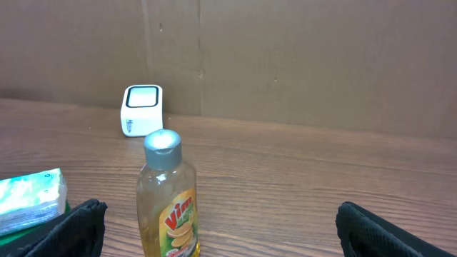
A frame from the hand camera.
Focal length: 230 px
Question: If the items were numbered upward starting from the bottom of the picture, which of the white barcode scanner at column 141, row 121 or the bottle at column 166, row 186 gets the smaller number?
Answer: The bottle.

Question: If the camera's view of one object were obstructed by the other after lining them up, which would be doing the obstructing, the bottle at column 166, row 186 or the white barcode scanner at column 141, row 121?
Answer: The bottle.

